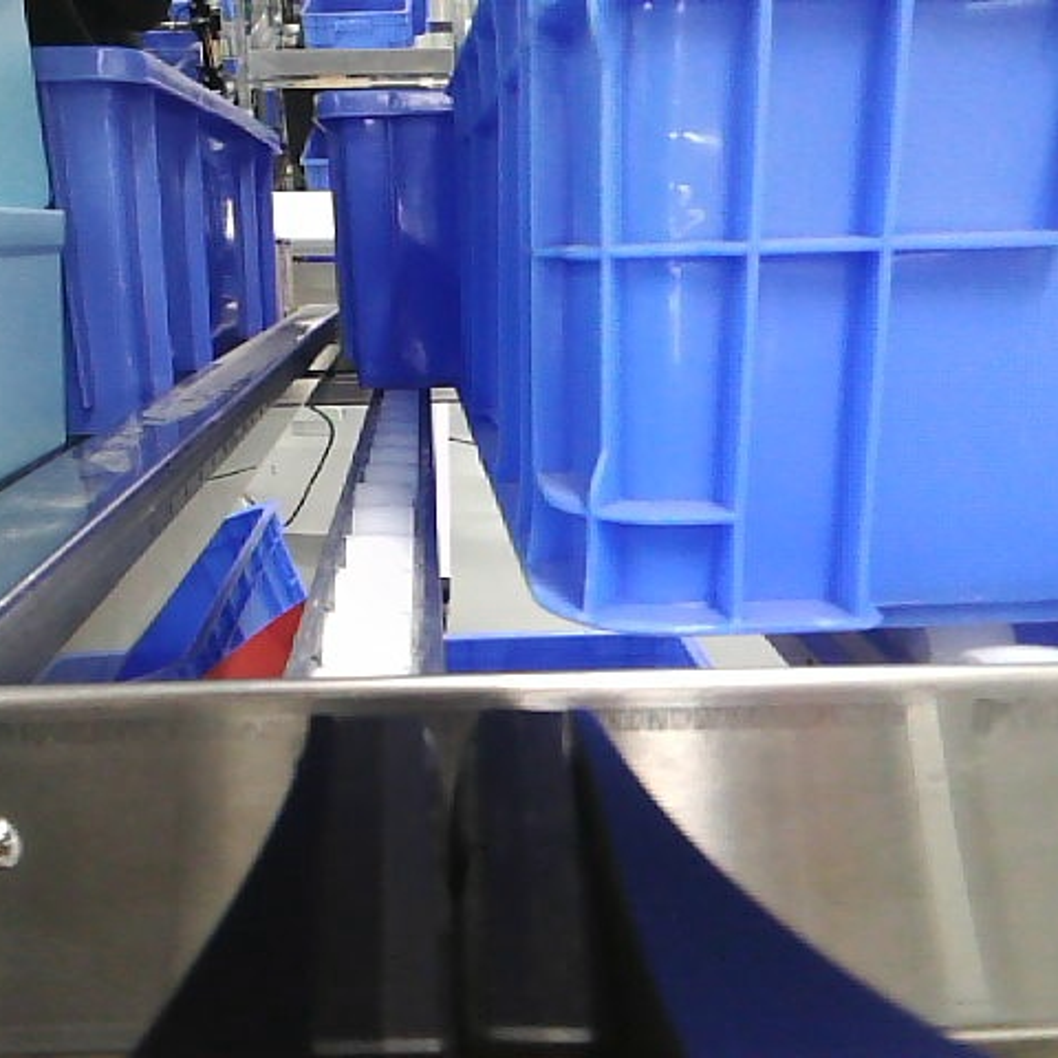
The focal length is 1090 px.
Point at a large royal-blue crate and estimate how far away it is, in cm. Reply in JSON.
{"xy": [162, 170], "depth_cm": 53.8}
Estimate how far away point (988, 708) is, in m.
0.200
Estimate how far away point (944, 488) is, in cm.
24.5
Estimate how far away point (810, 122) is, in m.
0.221
